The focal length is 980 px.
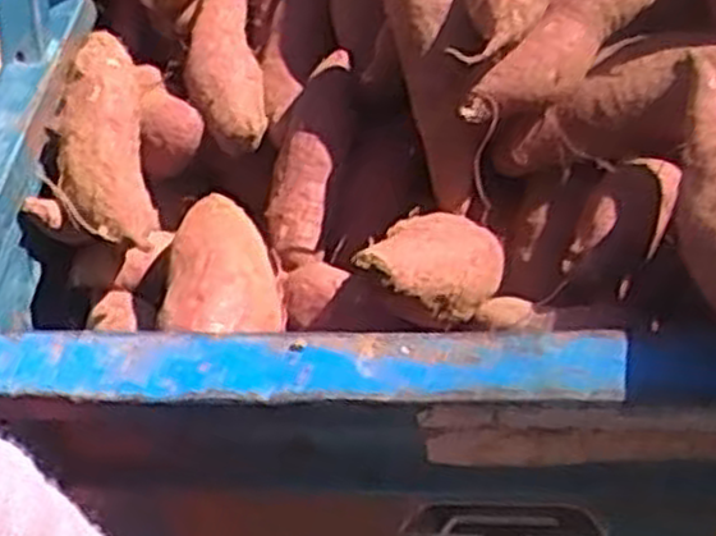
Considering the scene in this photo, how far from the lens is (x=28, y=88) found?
607mm

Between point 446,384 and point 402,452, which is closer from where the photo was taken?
point 446,384

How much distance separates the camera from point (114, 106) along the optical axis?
0.613 metres

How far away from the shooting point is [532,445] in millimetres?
480

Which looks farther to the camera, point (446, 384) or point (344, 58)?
point (344, 58)

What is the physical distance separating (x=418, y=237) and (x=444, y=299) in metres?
0.036

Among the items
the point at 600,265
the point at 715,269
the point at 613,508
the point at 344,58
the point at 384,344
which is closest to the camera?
the point at 715,269

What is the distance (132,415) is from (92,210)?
17.9cm

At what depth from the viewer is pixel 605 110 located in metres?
0.576

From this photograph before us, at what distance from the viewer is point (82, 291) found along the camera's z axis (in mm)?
640

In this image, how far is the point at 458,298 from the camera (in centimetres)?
52.7

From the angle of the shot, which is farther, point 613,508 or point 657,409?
point 613,508

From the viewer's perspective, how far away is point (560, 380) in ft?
1.384

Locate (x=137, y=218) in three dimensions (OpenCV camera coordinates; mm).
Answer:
(-135, -30, 592)

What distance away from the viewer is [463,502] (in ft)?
1.662

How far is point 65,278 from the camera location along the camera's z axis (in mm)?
638

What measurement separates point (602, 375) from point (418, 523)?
0.510ft

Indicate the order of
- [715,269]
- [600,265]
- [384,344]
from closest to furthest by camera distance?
[715,269]
[384,344]
[600,265]

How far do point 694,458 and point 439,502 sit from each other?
0.418ft

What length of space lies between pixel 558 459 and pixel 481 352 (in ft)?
0.270

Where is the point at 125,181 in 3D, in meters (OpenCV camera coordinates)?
(-0.144, -0.054, 0.601)

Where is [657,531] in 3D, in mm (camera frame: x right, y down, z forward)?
(154, 135, 511)
